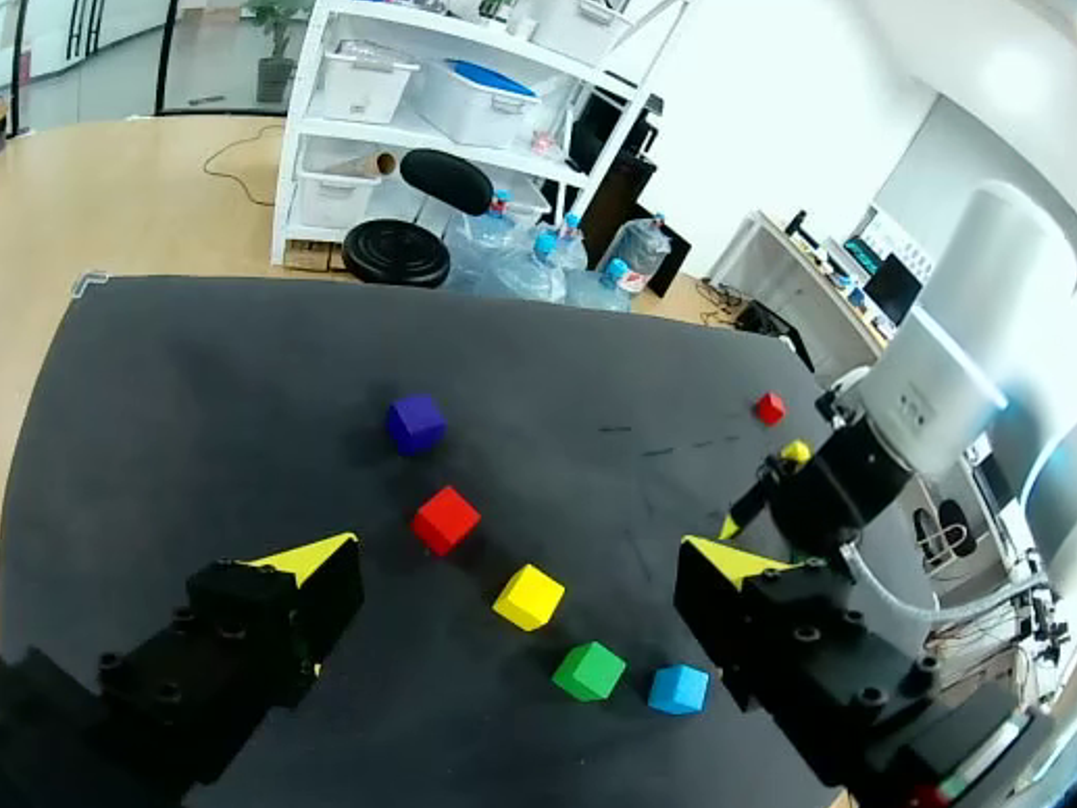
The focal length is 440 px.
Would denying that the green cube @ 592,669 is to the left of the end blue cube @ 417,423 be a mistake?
No
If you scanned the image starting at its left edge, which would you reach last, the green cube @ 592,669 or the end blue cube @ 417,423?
The green cube
